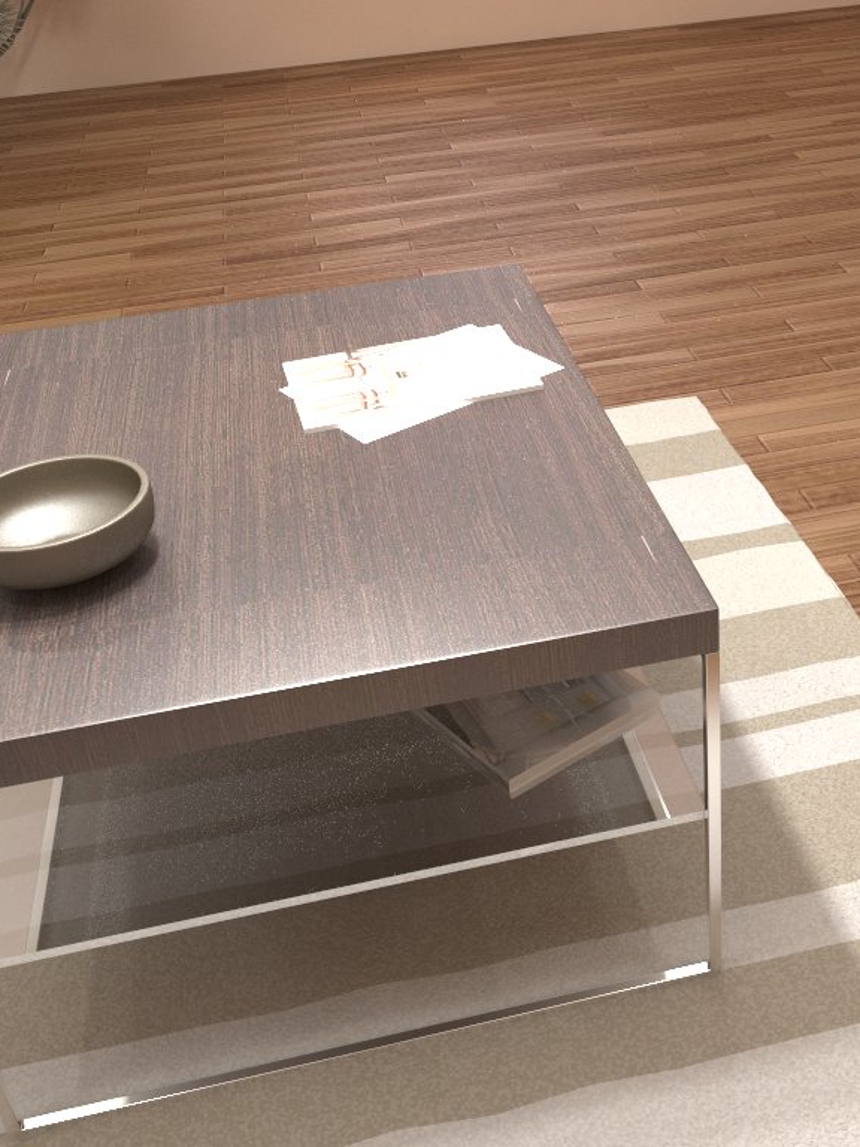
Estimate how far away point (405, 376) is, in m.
1.891
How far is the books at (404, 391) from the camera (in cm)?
189.5
